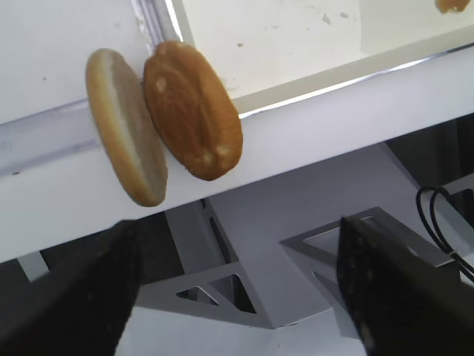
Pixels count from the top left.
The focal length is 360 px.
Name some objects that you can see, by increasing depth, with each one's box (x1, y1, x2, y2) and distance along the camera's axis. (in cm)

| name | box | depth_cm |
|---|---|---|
| brown bread roll | [86, 49, 167, 206] | 17.5 |
| brown bread roll | [144, 41, 243, 180] | 20.1 |
| clear plastic container | [0, 0, 176, 175] | 25.4 |
| white tray | [173, 0, 474, 113] | 26.5 |

